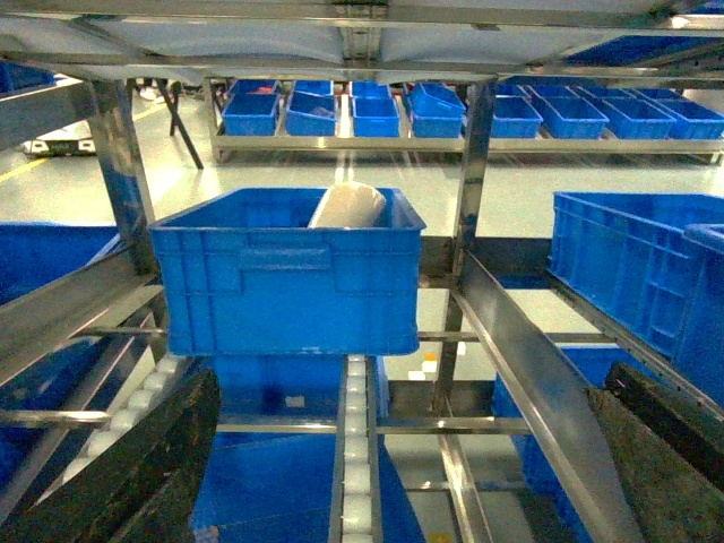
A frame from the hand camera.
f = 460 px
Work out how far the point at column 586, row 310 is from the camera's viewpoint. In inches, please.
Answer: Roughly 32.1 in.
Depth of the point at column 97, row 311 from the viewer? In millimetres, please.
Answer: About 697 mm.
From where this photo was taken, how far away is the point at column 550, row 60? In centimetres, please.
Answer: It's roughly 60.5 cm from the lens.
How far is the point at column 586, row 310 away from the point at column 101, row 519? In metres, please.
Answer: It's about 0.862 m.
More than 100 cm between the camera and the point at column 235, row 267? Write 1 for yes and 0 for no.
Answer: 0
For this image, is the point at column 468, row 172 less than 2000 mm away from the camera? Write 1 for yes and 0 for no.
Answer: 1
